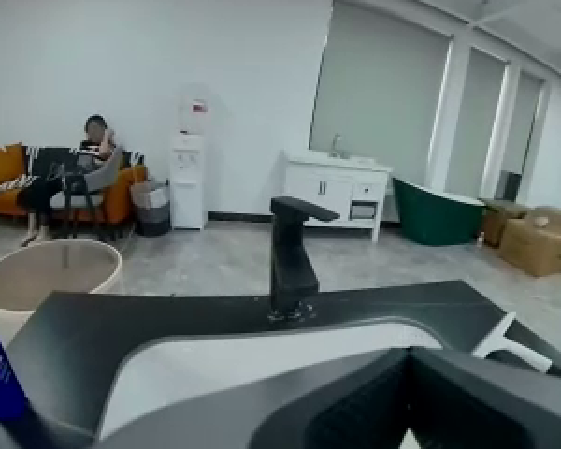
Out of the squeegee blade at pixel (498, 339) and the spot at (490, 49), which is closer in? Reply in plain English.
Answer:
I'd say the squeegee blade at pixel (498, 339).
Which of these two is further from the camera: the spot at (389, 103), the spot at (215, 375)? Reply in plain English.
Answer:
My answer is the spot at (389, 103).
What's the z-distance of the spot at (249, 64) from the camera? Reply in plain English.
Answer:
2.6 m, roughly.
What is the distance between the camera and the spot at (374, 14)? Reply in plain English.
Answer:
That's 2.5 m.
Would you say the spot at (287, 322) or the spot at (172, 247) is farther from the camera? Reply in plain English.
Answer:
My answer is the spot at (172, 247).
